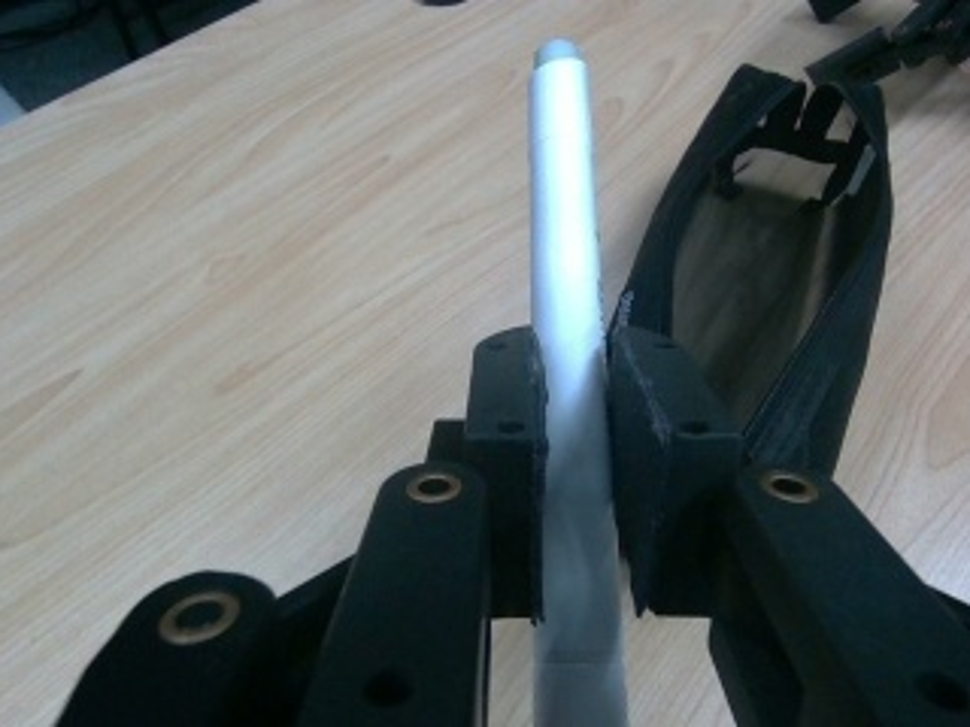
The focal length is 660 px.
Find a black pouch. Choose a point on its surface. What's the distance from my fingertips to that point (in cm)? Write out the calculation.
Where the fingertips would meet: pixel (568, 407), depth ≈ 11.4 cm
Black pouch: pixel (741, 325), depth ≈ 27.4 cm
Forward = object depth − fingertip depth = 27.4 − 11.4 = 16.0 cm
Right of the fingertips ≈ 8.6 cm
Down from the fingertips ≈ -2.4 cm
Distance = √(forward² + right² + down²) = √(16.0² + 8.6² + (-2.4)²) = 18.3 cm
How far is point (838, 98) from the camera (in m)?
0.272
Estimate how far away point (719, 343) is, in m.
0.269
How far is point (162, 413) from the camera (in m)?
0.262
